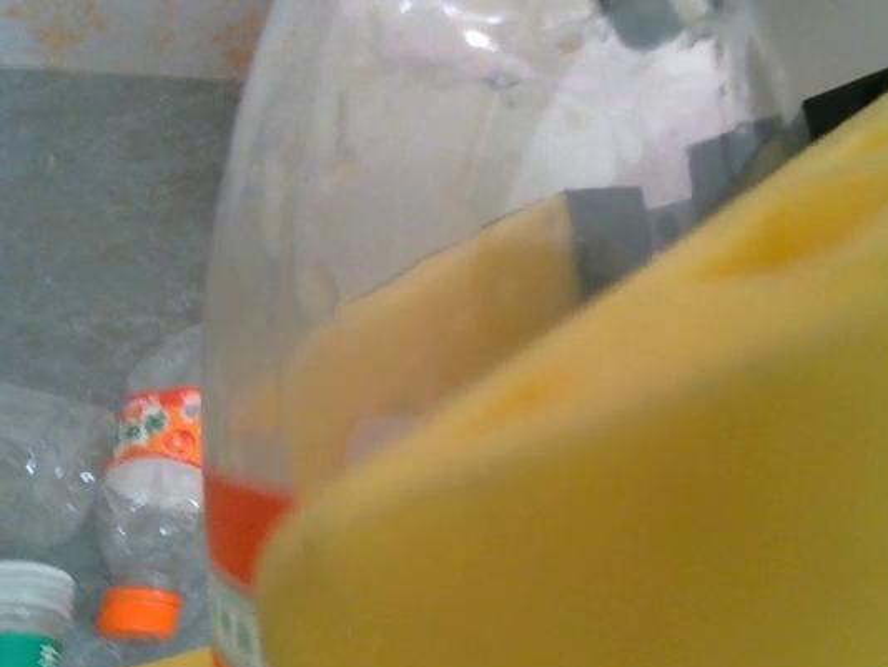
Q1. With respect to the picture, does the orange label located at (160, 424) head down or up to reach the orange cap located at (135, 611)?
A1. down

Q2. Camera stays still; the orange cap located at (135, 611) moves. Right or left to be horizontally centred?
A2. right

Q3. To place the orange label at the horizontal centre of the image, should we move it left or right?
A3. right

